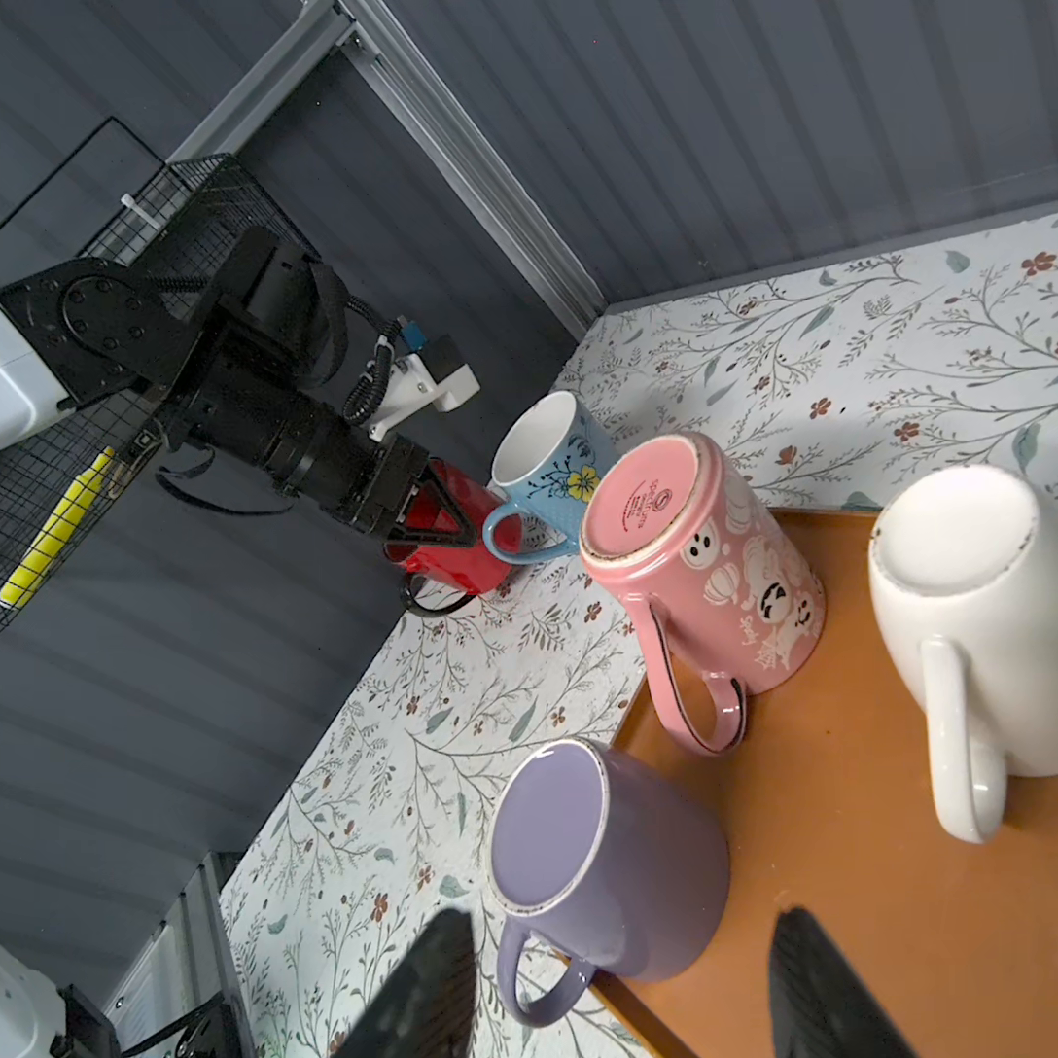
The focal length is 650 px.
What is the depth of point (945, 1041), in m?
0.229
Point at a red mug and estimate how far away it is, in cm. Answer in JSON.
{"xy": [465, 569], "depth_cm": 53.2}
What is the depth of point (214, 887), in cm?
63.7
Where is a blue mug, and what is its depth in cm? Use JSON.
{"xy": [555, 455], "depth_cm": 43.8}
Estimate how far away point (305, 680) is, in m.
0.715
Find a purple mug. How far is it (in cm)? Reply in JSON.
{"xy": [608, 853], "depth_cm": 26.3}
